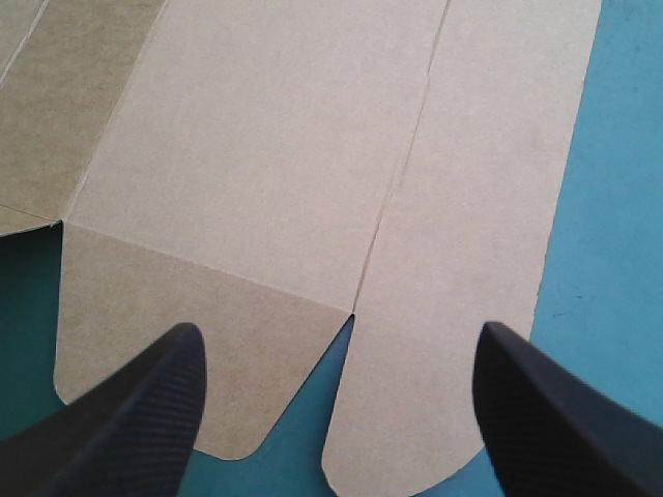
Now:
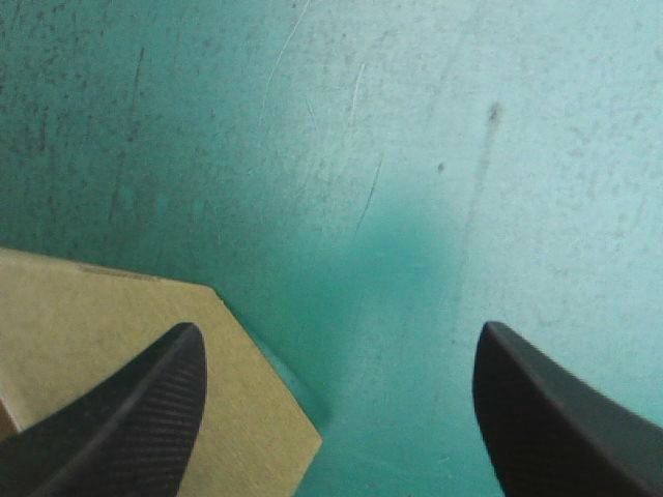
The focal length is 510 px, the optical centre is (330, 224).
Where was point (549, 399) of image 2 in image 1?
on the gripper
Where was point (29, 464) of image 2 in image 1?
on the gripper
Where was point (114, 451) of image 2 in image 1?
on the gripper
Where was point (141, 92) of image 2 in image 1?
out of view
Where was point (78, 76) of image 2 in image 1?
out of view
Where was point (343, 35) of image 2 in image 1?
out of view
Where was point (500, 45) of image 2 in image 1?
out of view
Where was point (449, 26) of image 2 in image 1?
out of view
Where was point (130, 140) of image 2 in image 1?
out of view
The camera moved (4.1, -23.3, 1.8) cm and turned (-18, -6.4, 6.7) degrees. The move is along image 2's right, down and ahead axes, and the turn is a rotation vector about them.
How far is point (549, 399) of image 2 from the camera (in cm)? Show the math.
Match in image 1: it moves with the camera, so can't triangulate
Depth ≈ 8.5 cm
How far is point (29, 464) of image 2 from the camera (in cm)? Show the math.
Match in image 1: it moves with the camera, so can't triangulate
Depth ≈ 6.7 cm
